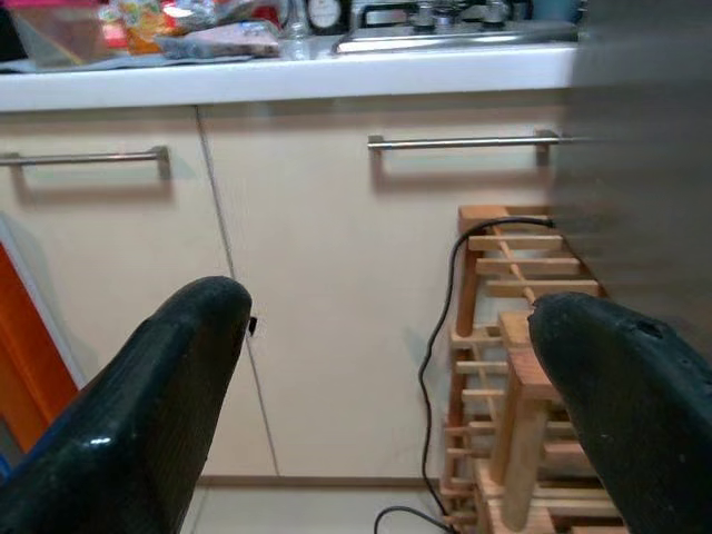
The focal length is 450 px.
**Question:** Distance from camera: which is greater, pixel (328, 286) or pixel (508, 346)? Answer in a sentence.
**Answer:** Pixel (328, 286), it's more distant.

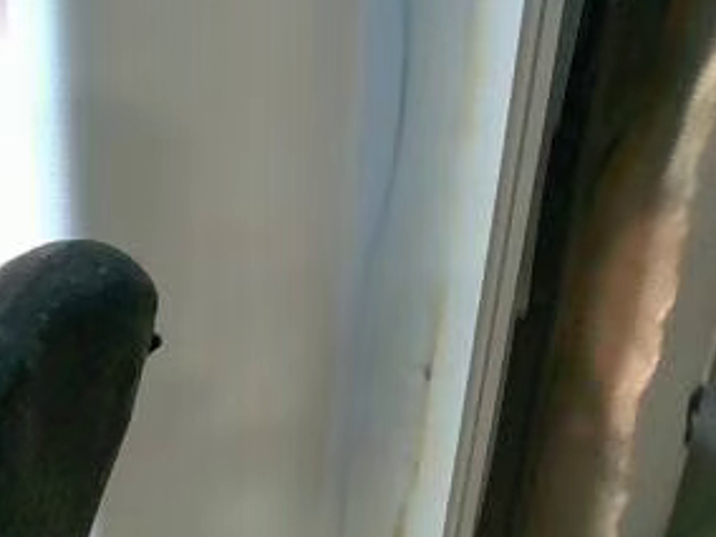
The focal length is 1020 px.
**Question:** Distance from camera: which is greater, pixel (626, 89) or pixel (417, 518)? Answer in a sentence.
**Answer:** Pixel (417, 518), it's more distant.

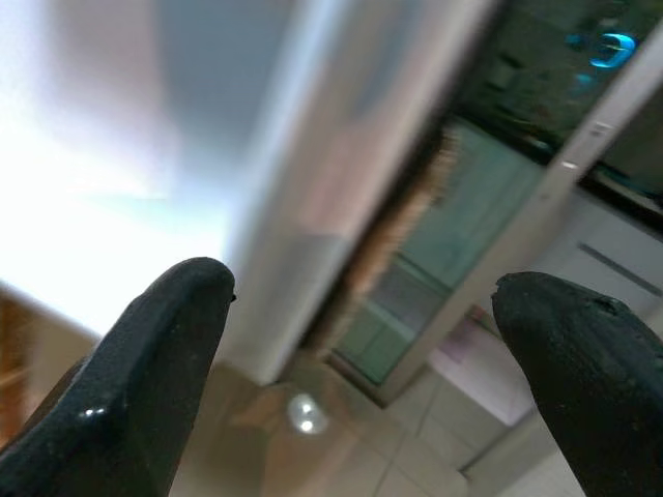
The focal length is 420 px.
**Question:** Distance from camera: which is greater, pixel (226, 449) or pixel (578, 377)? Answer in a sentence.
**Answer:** Pixel (226, 449), it's more distant.

